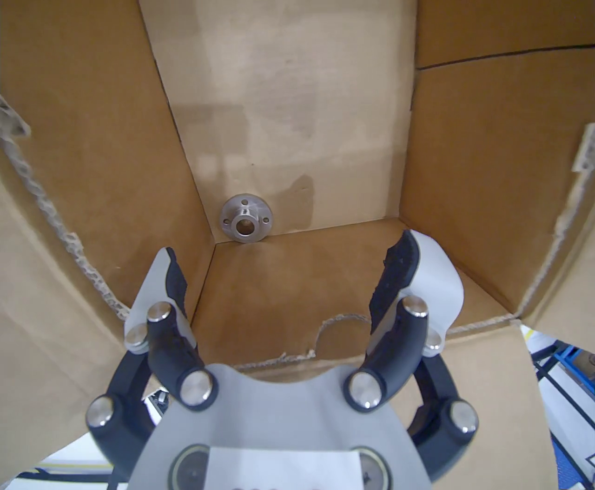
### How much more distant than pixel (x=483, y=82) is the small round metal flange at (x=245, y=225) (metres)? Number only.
0.121

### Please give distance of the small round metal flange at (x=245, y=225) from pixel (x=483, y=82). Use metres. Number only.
0.231

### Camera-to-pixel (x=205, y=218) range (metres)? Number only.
0.245

